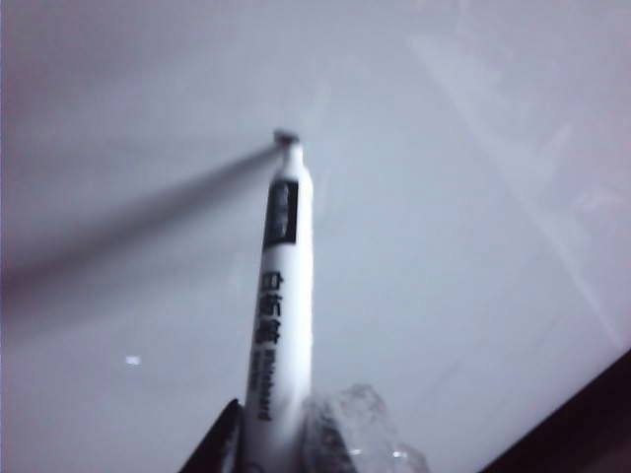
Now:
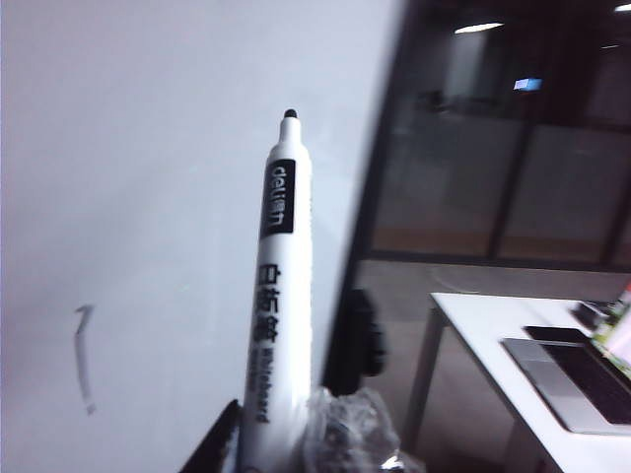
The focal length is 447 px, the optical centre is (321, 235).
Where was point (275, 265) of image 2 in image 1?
moved
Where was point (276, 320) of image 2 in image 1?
moved
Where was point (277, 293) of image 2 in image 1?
moved
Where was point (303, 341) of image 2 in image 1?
on the gripper
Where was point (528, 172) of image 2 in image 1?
out of view
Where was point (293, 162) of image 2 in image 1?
moved
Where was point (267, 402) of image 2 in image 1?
moved
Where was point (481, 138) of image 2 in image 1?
out of view
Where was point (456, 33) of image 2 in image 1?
out of view
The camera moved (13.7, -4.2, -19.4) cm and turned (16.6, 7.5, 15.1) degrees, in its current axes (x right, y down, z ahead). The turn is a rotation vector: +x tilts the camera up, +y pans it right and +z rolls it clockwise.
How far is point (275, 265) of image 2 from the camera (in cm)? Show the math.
Match in image 1: it moved, so can't triangulate
Depth by eye ≈ 10.4 cm
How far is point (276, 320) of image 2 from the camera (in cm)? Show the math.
Match in image 1: it moved, so can't triangulate
Depth by eye ≈ 9.7 cm
